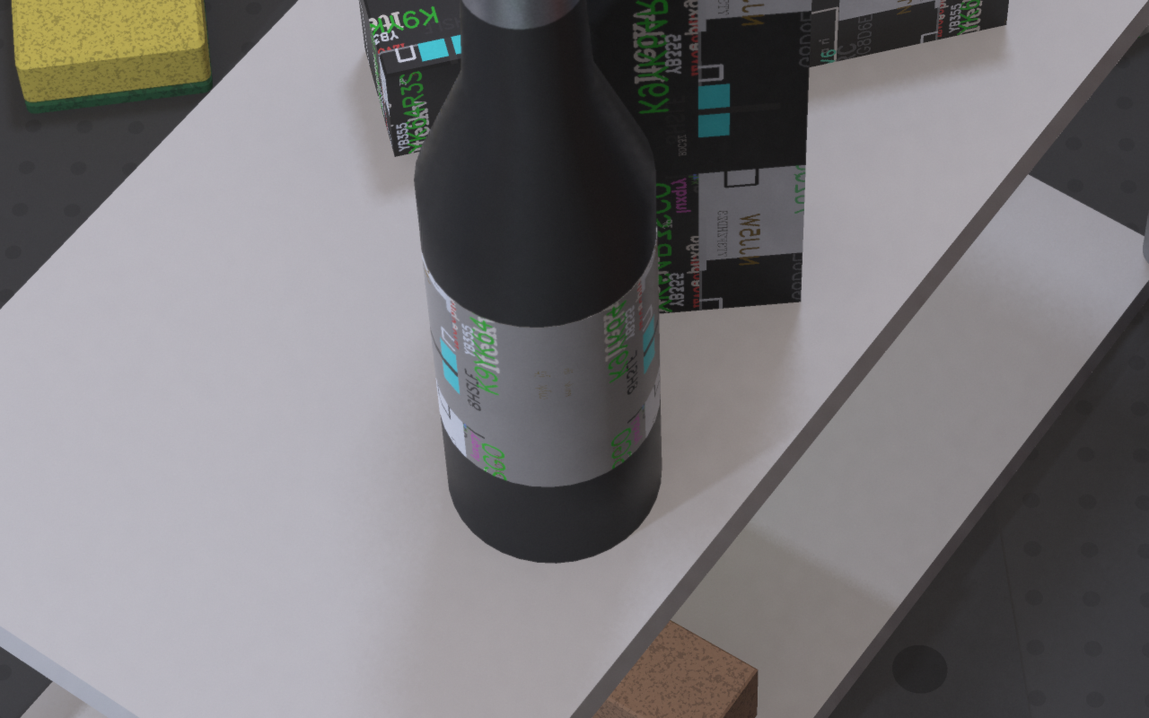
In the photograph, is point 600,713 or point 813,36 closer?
point 813,36

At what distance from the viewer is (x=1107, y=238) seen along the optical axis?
1.290 m

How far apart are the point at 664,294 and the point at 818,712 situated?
8.25 inches

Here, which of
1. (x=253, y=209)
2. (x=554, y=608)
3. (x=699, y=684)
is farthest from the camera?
(x=699, y=684)

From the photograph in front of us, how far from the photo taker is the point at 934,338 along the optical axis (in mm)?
1269

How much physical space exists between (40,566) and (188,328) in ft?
0.285

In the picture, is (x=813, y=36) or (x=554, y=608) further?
(x=813, y=36)

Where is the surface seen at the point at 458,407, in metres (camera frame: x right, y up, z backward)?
(-0.030, -0.013, -0.955)

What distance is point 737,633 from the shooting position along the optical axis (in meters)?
1.206

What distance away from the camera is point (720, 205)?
3.292 ft

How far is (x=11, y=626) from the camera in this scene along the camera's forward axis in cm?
99.5

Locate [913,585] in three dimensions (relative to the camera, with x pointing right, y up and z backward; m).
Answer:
(0.113, -0.076, -1.214)

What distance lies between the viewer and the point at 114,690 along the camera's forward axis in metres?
0.983

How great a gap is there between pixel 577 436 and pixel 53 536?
161 millimetres

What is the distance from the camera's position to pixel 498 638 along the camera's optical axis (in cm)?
98.8

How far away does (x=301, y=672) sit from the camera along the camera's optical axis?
984mm

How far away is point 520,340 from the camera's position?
2.987 feet

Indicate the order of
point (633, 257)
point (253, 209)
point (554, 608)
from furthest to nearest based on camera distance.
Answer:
point (253, 209) > point (554, 608) > point (633, 257)

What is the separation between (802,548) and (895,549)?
3.1 cm

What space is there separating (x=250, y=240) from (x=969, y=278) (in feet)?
1.048

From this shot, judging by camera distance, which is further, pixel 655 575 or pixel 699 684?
pixel 699 684

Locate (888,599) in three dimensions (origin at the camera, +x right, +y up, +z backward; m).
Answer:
(0.104, -0.080, -1.212)

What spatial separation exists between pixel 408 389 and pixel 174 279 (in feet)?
0.261
